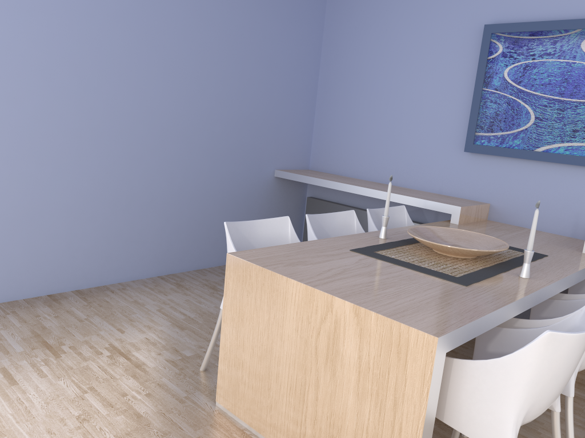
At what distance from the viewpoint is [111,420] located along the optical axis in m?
2.12

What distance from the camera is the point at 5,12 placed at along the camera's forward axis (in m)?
2.88

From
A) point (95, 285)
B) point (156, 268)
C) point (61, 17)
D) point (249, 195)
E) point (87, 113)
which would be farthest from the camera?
point (249, 195)

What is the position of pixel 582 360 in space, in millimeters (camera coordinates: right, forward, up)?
(1116, 1950, -546)

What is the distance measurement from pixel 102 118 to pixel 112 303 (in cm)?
124

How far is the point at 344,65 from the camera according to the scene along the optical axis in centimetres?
457

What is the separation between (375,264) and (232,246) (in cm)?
68

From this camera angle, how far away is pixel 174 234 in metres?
4.00

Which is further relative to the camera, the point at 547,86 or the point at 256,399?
the point at 547,86

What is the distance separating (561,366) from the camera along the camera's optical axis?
1.50 meters

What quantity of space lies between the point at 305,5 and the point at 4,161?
9.21 ft

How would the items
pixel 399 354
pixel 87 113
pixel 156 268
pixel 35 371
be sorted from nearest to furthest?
1. pixel 399 354
2. pixel 35 371
3. pixel 87 113
4. pixel 156 268

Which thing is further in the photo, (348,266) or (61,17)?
(61,17)

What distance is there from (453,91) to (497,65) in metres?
0.39

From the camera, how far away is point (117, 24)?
3345 millimetres

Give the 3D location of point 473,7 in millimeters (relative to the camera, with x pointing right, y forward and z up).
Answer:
(1324, 3709, 1554)

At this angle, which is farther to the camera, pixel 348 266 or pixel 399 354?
pixel 348 266

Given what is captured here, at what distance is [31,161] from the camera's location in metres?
3.14

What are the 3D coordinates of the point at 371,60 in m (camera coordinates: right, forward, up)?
(0.68, 4.37, 1.37)

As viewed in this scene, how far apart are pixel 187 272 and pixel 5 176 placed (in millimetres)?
1558

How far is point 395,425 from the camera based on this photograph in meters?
1.62

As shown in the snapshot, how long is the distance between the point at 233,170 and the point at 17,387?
7.99 feet

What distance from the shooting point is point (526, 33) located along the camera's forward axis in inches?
134
